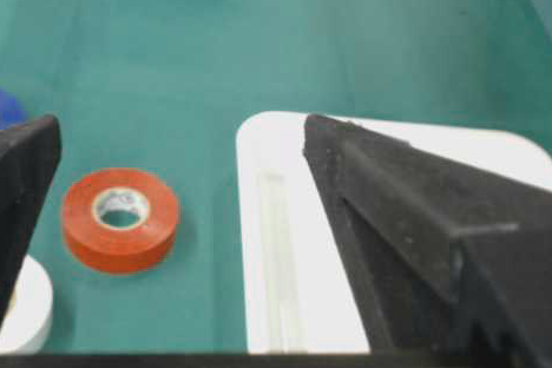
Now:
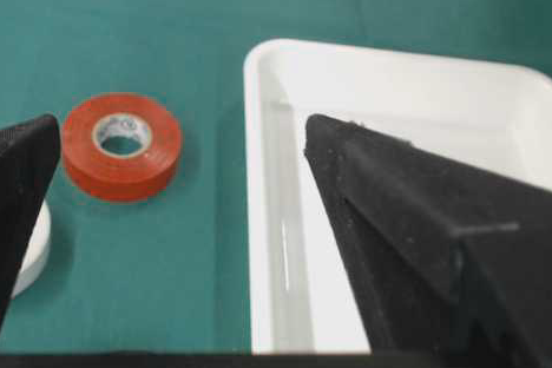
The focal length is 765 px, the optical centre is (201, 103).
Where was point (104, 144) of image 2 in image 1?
[103, 217]
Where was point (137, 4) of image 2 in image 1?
[133, 84]
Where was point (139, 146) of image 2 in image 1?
[138, 219]
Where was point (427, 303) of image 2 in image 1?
on the gripper
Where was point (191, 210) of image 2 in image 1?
[189, 280]
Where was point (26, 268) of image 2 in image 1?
[28, 340]
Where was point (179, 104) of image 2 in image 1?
[176, 178]
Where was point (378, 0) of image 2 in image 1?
[364, 74]
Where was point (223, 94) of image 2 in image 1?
[218, 168]
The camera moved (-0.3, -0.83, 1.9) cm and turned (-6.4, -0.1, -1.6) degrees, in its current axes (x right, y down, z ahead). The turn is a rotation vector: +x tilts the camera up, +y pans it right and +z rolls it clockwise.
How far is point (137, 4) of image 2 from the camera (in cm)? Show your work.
Match in image 1: (133, 84)
Lens distortion: small
With the camera's turn undone = (133, 84) rotated by (6.4, 0.1, 1.6) degrees = (135, -4)
Parallax in y = -4 − 4 = -8 px, too small to triangulate
Depth ≈ 57.8 cm
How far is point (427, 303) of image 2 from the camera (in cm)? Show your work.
Match in image 1: it moves with the camera, so can't triangulate
Depth ≈ 11.9 cm
